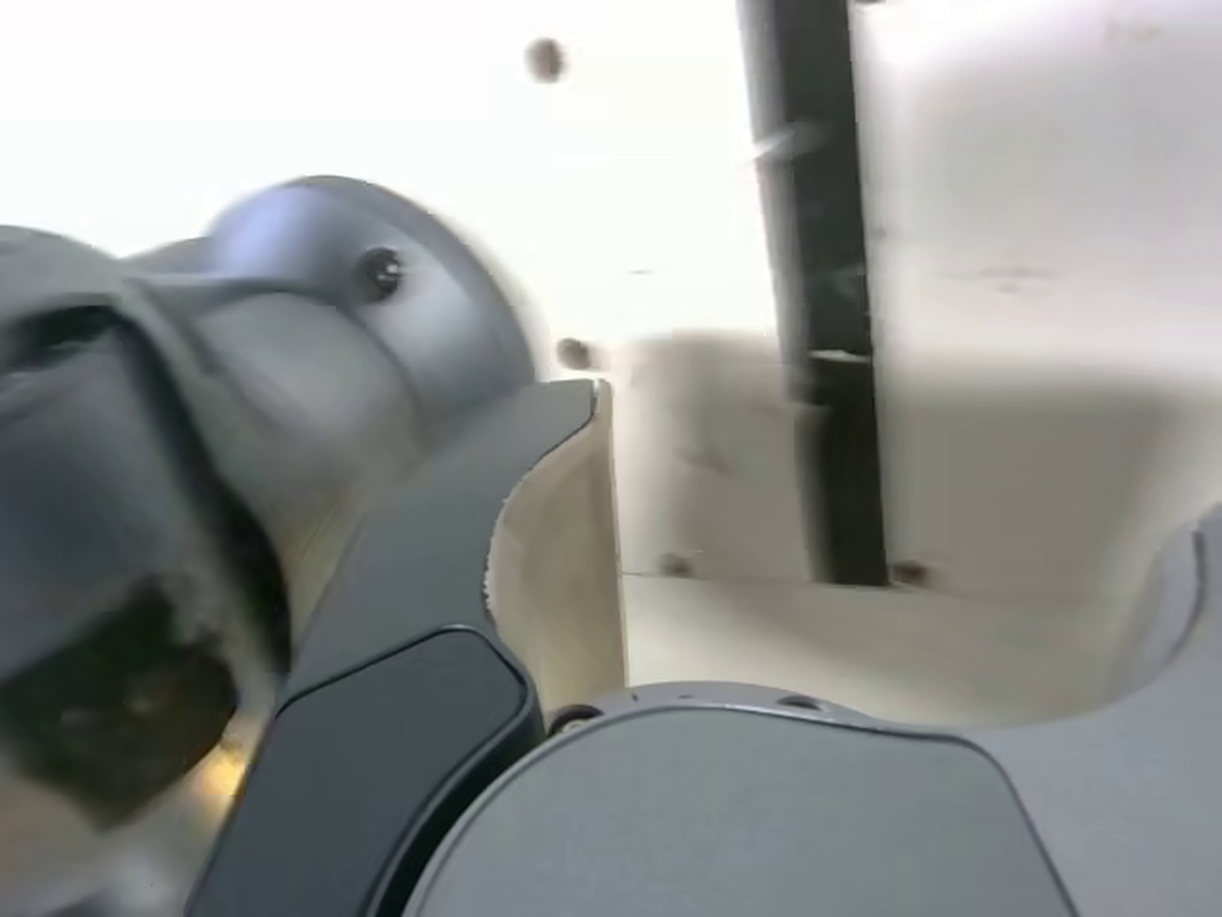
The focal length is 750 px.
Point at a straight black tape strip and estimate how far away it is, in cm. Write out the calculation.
Location: (821, 251)
Edges: (776, 296), (867, 288)
Apparent span = √((867 − 776)² + (296 − 288)²) = 91 px
Actual span ≈ 1.9 cm
Depth = focal length × actual span ÷ apparent span = 750 × 1.9 ÷ 91 = 15.7 cm
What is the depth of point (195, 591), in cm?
13.4
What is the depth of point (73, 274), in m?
0.120
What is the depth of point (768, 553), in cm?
20.5
